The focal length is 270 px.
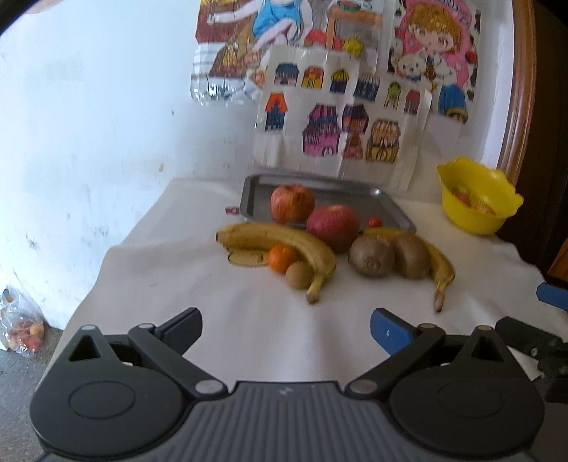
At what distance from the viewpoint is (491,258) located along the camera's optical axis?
1.310ft

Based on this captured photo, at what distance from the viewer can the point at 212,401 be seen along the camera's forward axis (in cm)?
5.2

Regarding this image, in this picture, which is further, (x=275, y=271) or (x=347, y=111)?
(x=347, y=111)

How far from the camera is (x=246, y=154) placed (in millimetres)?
521

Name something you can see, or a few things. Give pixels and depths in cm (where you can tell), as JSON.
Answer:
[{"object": "yellow bowl", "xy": [479, 206]}, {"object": "small red fruit", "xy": [375, 222], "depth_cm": 41.7}, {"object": "metal tray", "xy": [391, 210], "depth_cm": 50.2}, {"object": "white-covered counter", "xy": [213, 313], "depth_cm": 23.7}, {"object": "darker apple", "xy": [333, 227], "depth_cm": 32.1}]

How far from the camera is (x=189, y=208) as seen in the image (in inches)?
16.45

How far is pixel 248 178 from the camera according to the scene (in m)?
0.518

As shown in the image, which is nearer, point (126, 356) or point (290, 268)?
point (126, 356)

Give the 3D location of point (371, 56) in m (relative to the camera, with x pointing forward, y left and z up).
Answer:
(0.422, -0.177, 0.398)

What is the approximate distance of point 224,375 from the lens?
182mm

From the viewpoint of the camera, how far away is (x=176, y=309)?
233 mm

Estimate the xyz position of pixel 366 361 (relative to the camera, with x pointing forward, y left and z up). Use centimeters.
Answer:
(20.7, -7.0, -10.0)

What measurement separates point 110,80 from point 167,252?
447 mm

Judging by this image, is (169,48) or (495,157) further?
(495,157)

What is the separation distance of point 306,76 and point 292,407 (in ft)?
1.772

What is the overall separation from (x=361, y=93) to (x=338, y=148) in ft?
0.429

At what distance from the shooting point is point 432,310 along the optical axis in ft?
0.878

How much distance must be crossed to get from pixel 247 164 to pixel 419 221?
1.245 feet
